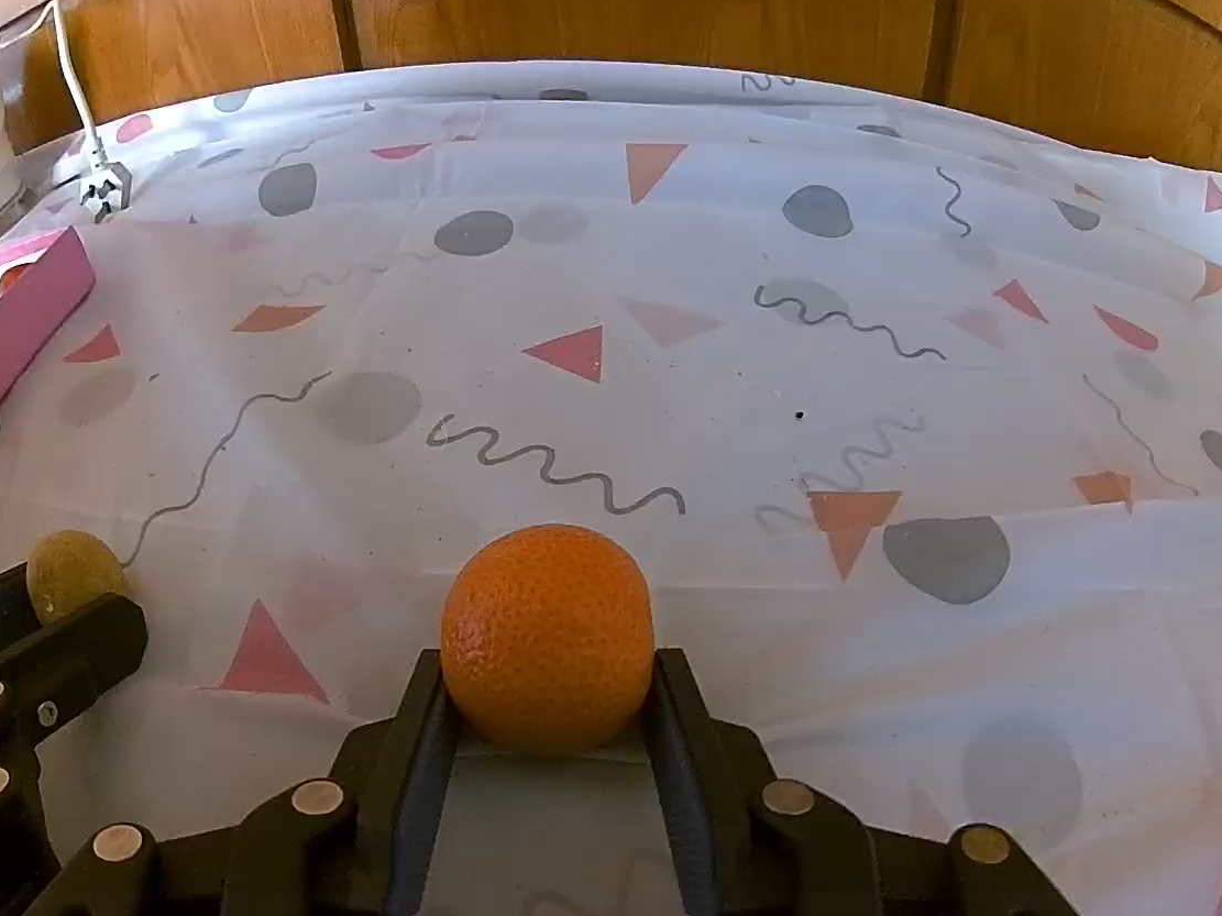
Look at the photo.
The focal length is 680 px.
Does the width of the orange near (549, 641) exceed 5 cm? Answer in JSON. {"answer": false}
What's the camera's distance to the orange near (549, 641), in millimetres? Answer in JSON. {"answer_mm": 99}
